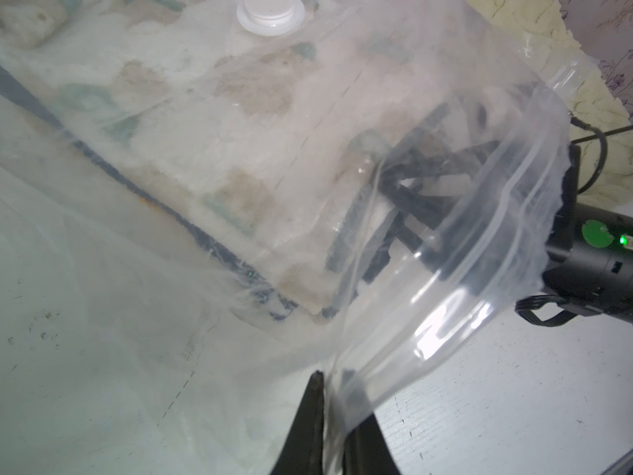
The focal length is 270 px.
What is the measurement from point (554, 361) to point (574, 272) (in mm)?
214

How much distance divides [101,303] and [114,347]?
0.04m

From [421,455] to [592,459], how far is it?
0.18 m

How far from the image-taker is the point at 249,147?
15.9 centimetres

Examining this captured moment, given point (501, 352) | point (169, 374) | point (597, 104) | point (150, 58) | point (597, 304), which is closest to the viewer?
point (597, 304)

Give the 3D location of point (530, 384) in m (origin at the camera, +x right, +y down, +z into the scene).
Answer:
(0.226, 0.144, 0.263)

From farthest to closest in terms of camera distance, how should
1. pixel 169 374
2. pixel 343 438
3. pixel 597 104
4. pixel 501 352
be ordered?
pixel 597 104, pixel 501 352, pixel 169 374, pixel 343 438

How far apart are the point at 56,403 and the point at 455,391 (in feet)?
1.11

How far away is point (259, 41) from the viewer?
181 millimetres

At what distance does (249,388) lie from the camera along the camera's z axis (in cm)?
23.3

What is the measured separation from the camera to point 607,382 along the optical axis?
0.27 m

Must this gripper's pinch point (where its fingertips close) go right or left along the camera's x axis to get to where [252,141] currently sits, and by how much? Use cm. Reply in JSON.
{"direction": "left", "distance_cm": 4.5}

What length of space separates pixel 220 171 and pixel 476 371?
0.962 ft

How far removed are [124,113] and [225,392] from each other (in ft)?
0.68

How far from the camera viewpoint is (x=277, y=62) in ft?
0.58

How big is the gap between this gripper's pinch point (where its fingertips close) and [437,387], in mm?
213

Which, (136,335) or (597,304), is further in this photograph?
(136,335)

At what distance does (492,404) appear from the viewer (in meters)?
0.25

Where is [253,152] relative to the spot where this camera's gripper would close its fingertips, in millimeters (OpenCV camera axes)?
(-44, -96, 63)

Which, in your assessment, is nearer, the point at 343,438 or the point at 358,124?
the point at 343,438

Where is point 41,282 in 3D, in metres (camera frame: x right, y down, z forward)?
(-0.231, 0.036, 0.245)

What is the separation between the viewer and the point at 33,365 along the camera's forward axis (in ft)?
0.75

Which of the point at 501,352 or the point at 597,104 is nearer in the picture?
the point at 501,352

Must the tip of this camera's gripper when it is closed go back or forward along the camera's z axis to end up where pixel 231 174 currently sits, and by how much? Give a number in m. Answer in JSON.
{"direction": "forward", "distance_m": 0.059}

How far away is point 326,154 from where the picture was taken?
0.16 meters

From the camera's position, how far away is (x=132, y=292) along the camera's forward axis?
249mm

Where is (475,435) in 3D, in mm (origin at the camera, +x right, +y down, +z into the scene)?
(153, 178, 244)
